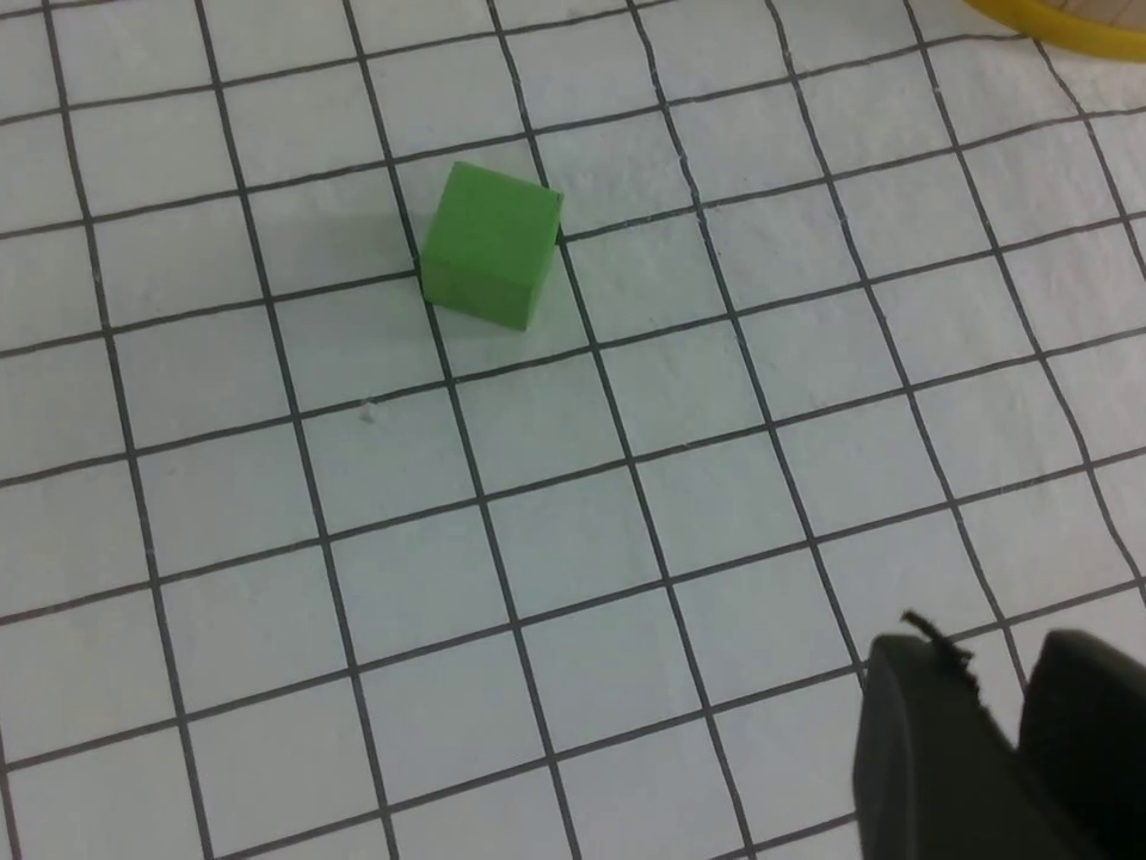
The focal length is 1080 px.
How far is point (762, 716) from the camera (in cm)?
32.5
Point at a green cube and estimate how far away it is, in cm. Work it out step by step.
Position in the image: (490, 249)
Edge pixels: (469, 313), (511, 177)
Size in the image = sqrt((511 - 469)^2 + (313 - 177)^2) = 142 px
Physical size: about 4.5 cm
Distance = focal length * physical size / size in the image = 1080 * 4.5 / 142 = 34.2 cm
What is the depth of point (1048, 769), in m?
0.108
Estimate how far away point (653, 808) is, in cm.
31.4
